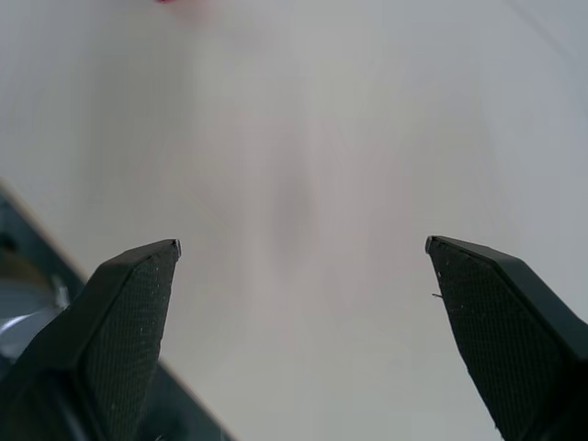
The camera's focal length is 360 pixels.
<question>Is the point at (521, 322) located more distant from the camera compared to the point at (270, 210)? (Y/N)</question>
<answer>N.</answer>
<question>What is the distance between the point at (141, 295) and the point at (321, 180), measured point to point? Answer in millimeters.</question>
<answer>133</answer>
<question>Which one is farther, camera-wise: the point at (290, 200) or the point at (170, 243)?</question>
<answer>point at (290, 200)</answer>
<question>I'm trying to figure out if the point at (321, 180) or the point at (141, 295) is closer to the camera. Which?</question>
<answer>point at (141, 295)</answer>
<question>Is the point at (479, 286) nearer than 100 millimetres to the camera or not? (Y/N)</question>
<answer>Y.</answer>
